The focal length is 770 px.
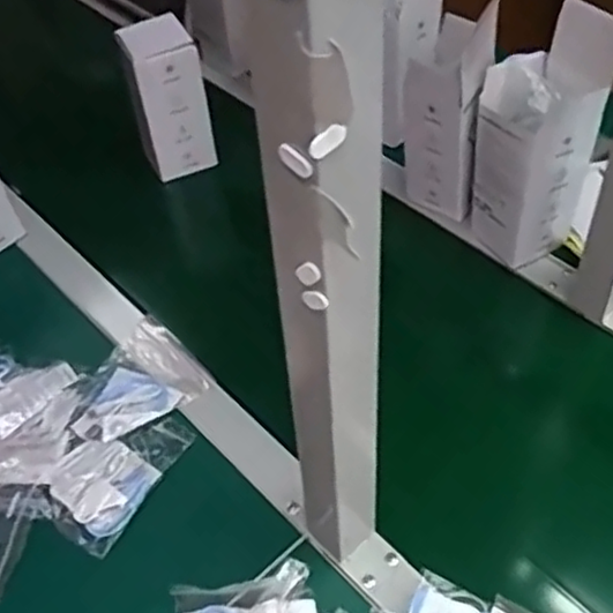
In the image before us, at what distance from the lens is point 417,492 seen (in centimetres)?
101.8

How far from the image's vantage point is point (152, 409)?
693mm

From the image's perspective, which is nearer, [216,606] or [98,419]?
[216,606]

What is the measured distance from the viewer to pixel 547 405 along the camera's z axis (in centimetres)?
94.6

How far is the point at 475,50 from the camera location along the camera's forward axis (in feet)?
2.207

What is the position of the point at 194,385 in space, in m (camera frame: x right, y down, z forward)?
(-0.103, 0.072, 0.710)

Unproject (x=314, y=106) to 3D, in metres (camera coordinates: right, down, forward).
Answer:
(0.003, -0.074, 0.283)

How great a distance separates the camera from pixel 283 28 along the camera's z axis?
0.891ft

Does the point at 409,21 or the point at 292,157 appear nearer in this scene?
the point at 292,157

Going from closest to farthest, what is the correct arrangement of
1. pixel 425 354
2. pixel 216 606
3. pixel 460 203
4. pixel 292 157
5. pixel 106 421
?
pixel 292 157 → pixel 216 606 → pixel 106 421 → pixel 460 203 → pixel 425 354

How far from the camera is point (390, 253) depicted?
901 mm

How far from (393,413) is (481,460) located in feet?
0.430

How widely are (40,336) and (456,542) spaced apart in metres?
0.601

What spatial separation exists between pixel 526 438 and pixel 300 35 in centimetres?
79.9

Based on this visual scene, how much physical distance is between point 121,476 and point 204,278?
1.461 feet

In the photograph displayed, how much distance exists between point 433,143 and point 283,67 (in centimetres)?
50.3

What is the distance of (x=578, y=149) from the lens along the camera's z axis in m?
0.694

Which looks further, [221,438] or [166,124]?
[166,124]

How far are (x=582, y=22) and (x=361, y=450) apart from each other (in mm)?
411

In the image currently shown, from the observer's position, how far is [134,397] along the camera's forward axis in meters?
0.698

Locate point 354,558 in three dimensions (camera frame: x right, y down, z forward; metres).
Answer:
(0.037, 0.192, 0.590)

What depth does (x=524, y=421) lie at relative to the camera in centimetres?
96.2

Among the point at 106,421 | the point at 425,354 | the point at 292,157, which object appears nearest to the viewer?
the point at 292,157
